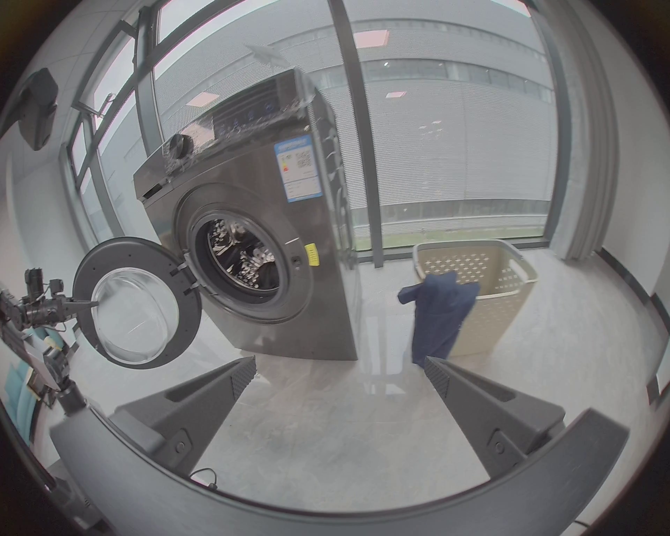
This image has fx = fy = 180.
depth of the basket at <489, 279>	58.7 cm.
the spot at pixel <246, 330> depth from viewpoint	62.5 cm.
the spot at pixel <364, 190> depth from viewpoint	98.5 cm.
